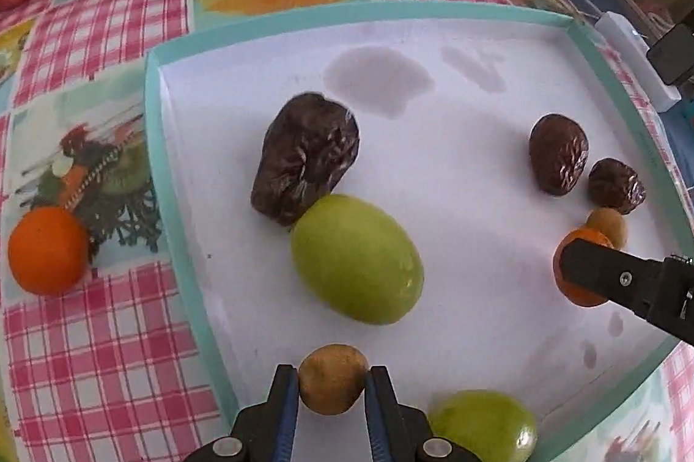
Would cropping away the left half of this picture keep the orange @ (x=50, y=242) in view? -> no
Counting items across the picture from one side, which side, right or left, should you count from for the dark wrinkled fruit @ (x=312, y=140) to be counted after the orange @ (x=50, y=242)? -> left
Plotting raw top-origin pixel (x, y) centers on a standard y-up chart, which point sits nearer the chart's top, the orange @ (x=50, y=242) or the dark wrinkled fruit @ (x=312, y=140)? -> the orange
